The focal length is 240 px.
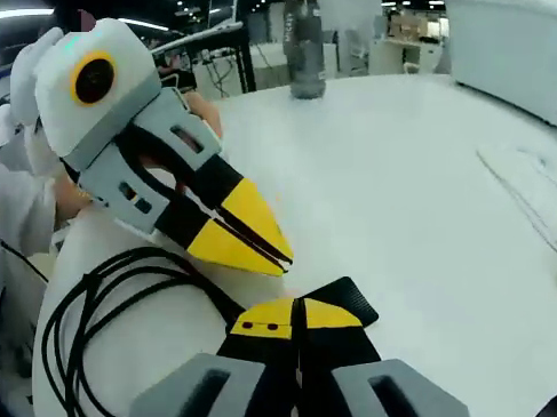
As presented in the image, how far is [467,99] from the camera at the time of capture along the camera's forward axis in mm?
372

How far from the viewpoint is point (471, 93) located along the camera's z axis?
41.7cm

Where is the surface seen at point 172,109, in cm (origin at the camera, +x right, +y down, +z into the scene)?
(-6.9, -6.0, 13.3)

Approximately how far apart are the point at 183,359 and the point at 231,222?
0.087 meters

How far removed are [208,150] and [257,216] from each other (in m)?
0.048

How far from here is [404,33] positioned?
2.754 meters

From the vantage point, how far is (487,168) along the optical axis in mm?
189

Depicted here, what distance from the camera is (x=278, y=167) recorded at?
9.72 inches

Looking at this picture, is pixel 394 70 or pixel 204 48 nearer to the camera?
pixel 204 48

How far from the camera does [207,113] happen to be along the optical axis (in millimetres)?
159

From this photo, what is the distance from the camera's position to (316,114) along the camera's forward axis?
0.354 m

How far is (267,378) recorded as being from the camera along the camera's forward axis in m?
0.053

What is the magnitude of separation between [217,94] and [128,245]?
1738 mm

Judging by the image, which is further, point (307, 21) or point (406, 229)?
point (307, 21)

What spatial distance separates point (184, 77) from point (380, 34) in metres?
3.077

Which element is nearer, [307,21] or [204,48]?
[307,21]

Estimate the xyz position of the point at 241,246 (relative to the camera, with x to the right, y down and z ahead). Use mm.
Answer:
(-18, 19, 119)
